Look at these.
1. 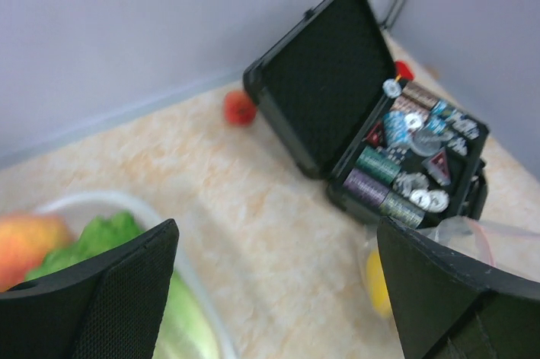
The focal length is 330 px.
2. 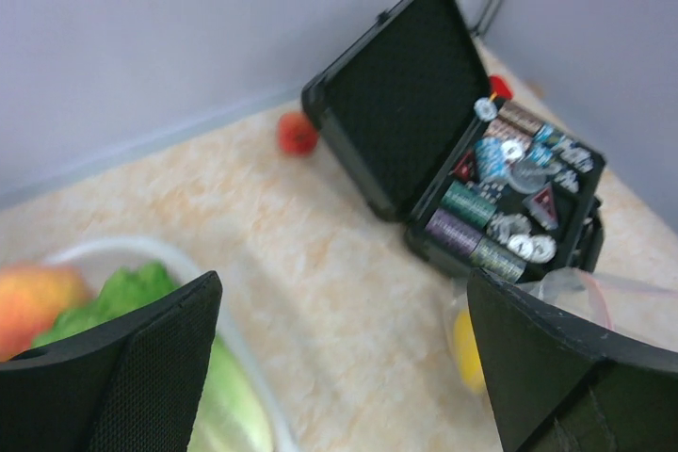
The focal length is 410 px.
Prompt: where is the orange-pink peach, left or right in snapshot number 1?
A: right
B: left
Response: B: left

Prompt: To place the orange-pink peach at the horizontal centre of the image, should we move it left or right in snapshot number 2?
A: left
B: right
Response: B: right

